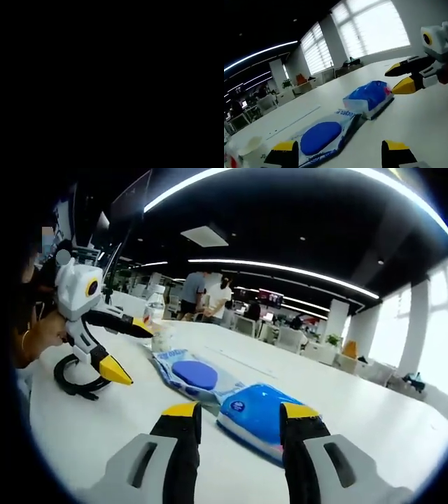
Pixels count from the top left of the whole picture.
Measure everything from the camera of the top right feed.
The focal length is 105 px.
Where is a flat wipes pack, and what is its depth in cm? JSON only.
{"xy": [322, 137], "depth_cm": 21.7}
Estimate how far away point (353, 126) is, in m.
0.228
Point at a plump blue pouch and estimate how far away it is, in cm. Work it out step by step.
Position in the image: (370, 95)
Endpoints: (359, 86), (378, 111)
Apparent span = √((378 − 359)² + (111 − 86)²) = 31 px
Real span ≈ 8.5 cm
Depth = focal length × real span / apparent span = 105 × 8.5 / 31 = 28.8 cm
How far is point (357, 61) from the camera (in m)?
2.532
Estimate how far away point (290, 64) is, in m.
5.823
